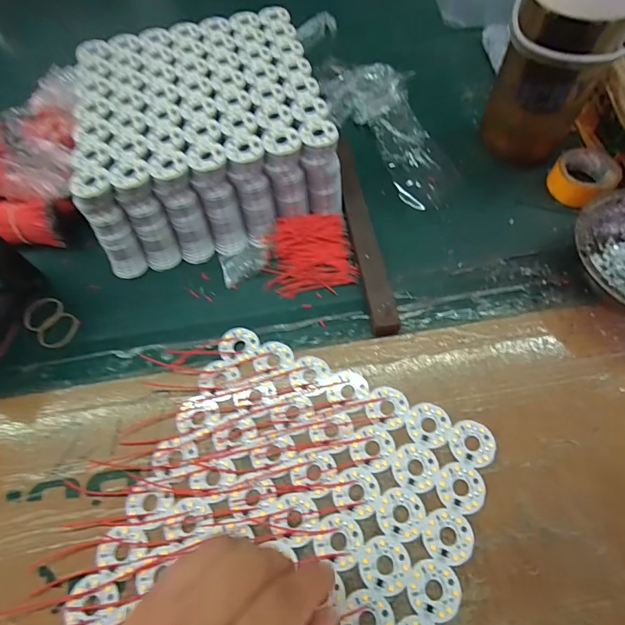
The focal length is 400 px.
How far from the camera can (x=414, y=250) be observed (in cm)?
36.1

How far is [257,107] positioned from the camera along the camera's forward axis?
34.7cm

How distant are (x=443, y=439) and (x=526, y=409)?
66 millimetres

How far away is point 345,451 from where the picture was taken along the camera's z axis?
0.279 meters

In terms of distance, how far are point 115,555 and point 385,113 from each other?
18.27 inches

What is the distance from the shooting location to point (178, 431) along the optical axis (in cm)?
28.9

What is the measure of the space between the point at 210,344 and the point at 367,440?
143mm

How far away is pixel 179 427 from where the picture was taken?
0.291 meters

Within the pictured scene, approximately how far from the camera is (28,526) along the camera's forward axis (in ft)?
0.869

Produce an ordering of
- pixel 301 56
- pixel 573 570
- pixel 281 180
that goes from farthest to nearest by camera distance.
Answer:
pixel 301 56, pixel 281 180, pixel 573 570

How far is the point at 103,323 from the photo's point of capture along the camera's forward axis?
33.8 cm

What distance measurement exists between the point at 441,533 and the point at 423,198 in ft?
0.922

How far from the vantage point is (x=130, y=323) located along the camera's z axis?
0.336 meters

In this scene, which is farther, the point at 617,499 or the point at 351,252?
the point at 351,252

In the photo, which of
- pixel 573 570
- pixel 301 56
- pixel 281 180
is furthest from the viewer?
pixel 301 56

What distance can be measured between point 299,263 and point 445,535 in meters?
0.229

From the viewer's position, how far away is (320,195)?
0.355m

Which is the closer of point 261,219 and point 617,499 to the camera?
point 617,499

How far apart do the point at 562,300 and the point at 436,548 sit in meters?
0.217

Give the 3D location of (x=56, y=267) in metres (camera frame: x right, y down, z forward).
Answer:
(-0.230, -0.041, 0.362)

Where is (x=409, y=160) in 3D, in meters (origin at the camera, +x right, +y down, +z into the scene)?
(0.099, -0.155, 0.412)

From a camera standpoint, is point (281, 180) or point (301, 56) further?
point (301, 56)

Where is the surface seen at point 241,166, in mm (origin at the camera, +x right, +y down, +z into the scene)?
(-57, -117, 324)
